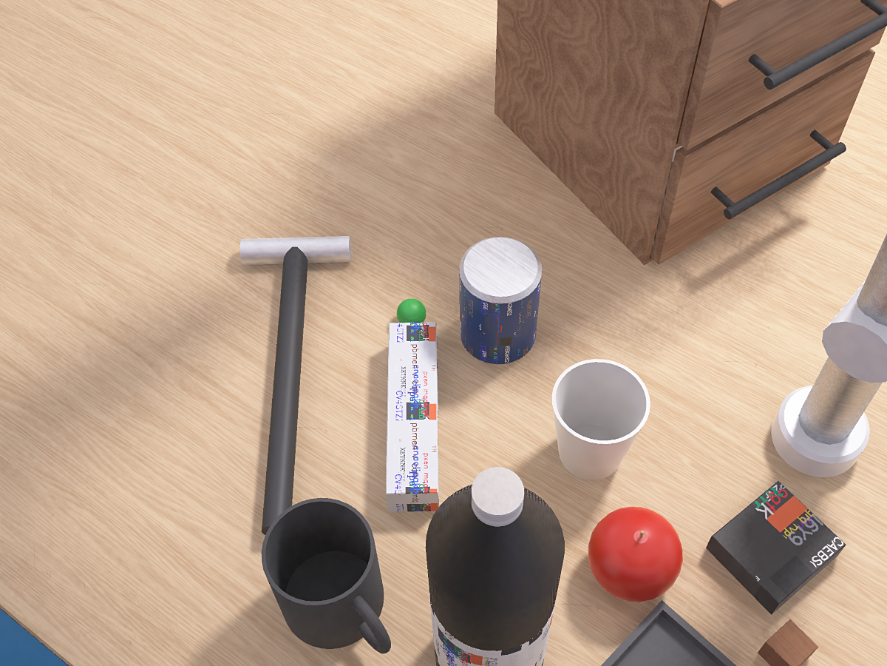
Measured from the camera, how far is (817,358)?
39.90 inches

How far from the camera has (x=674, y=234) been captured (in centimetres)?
104.1

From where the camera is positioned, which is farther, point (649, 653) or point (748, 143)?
point (748, 143)

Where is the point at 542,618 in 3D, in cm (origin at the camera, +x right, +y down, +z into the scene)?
(6.5, 18.6, 69.3)

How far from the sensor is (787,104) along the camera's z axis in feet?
3.224

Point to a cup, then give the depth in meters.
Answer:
(597, 415), 0.962 meters

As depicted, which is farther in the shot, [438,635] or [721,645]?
[721,645]

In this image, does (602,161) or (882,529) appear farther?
(602,161)

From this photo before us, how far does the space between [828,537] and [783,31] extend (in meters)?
0.423

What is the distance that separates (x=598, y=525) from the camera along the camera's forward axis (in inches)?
34.30

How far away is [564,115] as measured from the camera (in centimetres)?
107.0

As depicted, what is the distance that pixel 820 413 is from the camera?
89.5cm

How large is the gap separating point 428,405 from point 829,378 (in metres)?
0.340

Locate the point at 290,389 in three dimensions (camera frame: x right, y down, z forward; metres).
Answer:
(-0.141, 0.052, 0.978)

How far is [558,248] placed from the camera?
3.588 ft

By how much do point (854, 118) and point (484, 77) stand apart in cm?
42.0

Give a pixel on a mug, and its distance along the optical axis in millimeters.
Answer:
[325,568], 903 millimeters

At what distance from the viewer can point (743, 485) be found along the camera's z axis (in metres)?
0.942

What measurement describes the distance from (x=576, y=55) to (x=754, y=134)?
0.182 meters
